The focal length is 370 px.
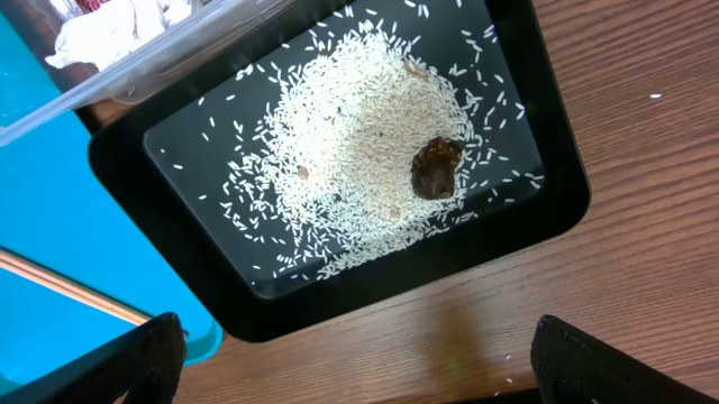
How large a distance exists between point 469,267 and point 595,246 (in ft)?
0.344

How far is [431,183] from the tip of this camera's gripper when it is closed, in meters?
0.154

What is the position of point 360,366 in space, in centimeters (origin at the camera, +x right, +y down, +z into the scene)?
(0.3, 15.6, 34.1)

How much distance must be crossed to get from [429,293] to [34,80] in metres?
0.329

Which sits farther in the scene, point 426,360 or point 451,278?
point 426,360

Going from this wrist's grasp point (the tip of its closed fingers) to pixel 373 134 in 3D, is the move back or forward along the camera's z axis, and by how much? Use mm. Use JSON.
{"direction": "forward", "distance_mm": 149}

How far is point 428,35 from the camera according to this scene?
21.7cm

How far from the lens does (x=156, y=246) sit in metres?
0.254

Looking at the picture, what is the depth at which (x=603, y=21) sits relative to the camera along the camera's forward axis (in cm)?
21.0

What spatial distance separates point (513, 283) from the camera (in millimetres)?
288

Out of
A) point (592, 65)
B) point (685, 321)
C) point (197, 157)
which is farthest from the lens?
point (685, 321)

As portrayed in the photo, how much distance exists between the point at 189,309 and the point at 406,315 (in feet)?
0.633

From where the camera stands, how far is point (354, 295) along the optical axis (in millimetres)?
278

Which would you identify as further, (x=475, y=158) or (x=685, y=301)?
(x=685, y=301)

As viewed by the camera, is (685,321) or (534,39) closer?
(534,39)

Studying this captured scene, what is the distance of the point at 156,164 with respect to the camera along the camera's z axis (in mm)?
268

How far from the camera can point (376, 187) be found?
260mm

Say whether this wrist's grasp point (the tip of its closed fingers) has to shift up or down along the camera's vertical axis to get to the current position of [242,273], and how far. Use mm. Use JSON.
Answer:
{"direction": "down", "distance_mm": 26}

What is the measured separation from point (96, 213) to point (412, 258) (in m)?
0.256

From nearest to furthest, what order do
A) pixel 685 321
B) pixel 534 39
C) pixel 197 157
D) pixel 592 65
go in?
1. pixel 534 39
2. pixel 592 65
3. pixel 197 157
4. pixel 685 321

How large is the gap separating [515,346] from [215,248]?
267 millimetres

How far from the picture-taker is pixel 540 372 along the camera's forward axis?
0.091m

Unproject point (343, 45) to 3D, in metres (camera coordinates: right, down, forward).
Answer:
(-0.008, -0.095, 0.223)

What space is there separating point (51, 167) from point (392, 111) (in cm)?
26.4

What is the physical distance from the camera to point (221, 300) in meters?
0.285

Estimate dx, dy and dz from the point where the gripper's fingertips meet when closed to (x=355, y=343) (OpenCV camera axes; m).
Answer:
(-0.001, 0.095, 0.235)

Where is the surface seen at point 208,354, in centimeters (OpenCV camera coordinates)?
(-13.4, 13.9, 32.9)
